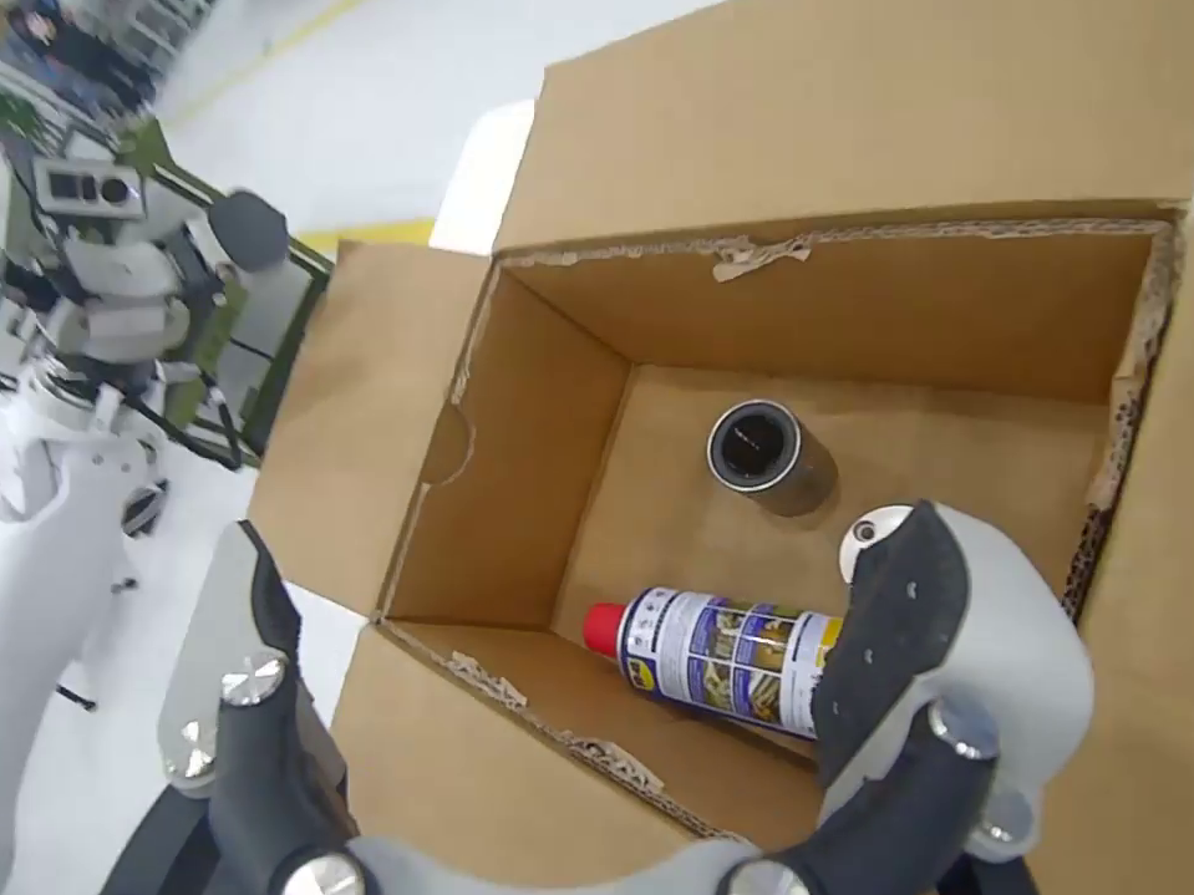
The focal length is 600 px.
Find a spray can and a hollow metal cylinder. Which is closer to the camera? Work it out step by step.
Spray can: pixel (746, 661), depth ≈ 29.9 cm
Hollow metal cylinder: pixel (762, 451), depth ≈ 33.2 cm
Comparison: 29.9 < 33.2
Closer to the camera: spray can
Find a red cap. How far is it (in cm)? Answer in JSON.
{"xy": [601, 625], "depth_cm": 37.3}
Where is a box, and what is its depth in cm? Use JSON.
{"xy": [889, 196], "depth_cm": 20.9}
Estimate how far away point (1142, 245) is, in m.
0.170
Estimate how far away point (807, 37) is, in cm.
24.0
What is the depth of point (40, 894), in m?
2.239
